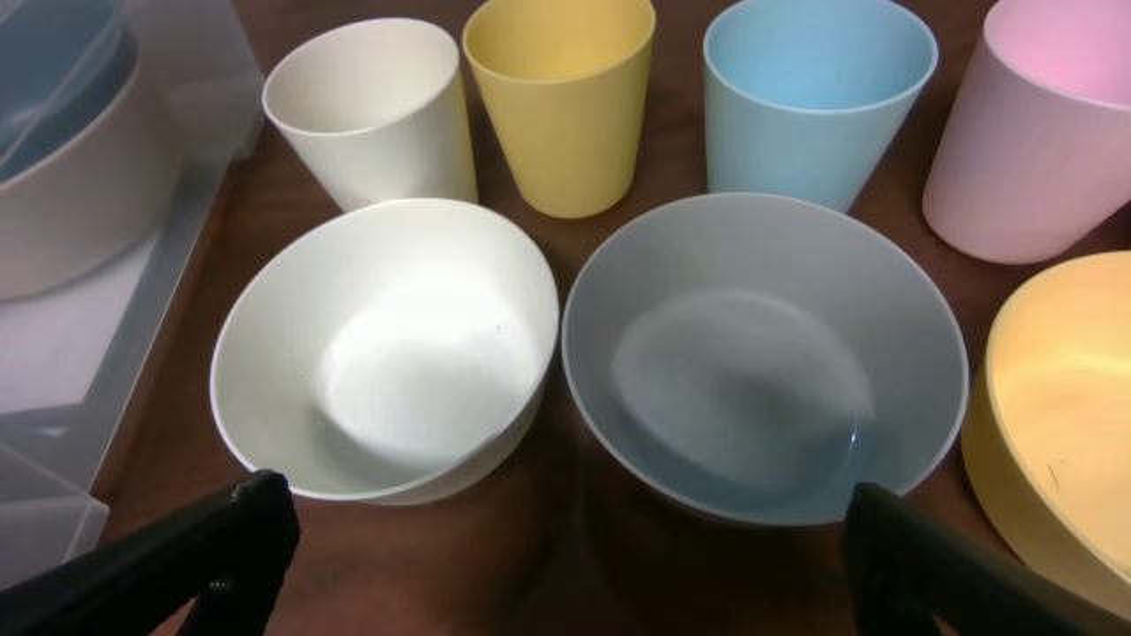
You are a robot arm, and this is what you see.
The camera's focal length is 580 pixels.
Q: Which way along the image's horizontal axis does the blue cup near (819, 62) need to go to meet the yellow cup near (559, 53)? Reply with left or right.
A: left
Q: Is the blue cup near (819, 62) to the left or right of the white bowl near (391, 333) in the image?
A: right
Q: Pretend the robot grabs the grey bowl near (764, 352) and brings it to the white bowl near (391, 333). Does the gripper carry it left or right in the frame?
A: left
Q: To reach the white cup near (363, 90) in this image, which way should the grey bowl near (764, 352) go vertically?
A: up
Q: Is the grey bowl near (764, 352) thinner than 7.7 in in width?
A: yes
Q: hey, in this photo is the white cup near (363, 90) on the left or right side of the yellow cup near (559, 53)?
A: left
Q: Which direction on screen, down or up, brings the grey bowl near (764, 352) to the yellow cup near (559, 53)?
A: up
